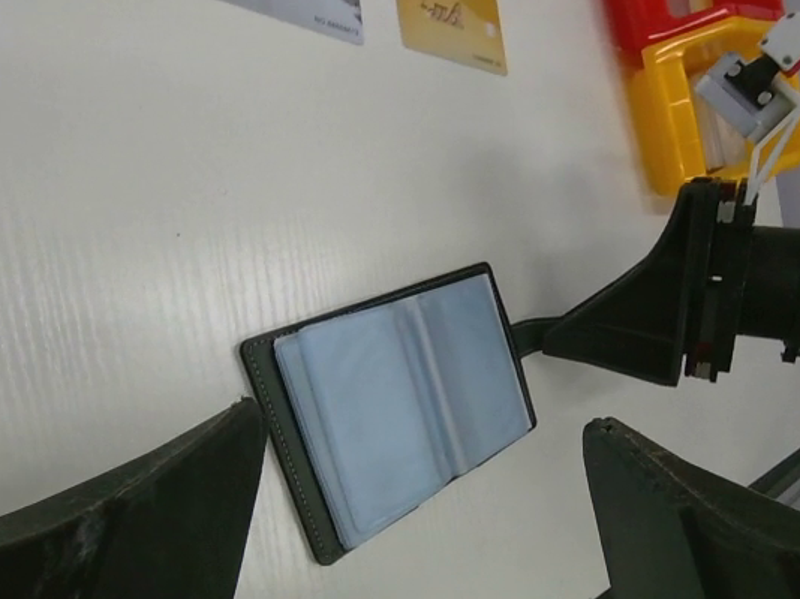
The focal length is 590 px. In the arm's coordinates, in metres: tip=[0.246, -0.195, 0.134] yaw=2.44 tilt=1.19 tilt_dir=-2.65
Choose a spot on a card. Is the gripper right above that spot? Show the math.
Card: at (447, 24)
Spot straight below the gripper: (236, 439)
Gap right in the picture ≈ 0.107 m
Gap up in the picture ≈ 0.241 m
Picture right, in the arm's axes = (cos(yaw), sin(yaw)) = (cos(2.44), sin(2.44)) = (-0.764, 0.645)
Picture up, in the arm's axes = (-sin(yaw), cos(yaw)) = (-0.645, -0.764)
Move = gap right × picture right + gap up × picture up = 0.107 × (-0.764, 0.645) + 0.241 × (-0.645, -0.764) = (-0.237, -0.115) m
Goal = tip + move = (0.246, -0.195) + (-0.237, -0.115) = (0.009, -0.310) m
Distance to move = √((-0.237)² + (-0.115)²) = 0.263 m
Lined up (within 0.02 m)? 0.263 ≥ 0.02, so no
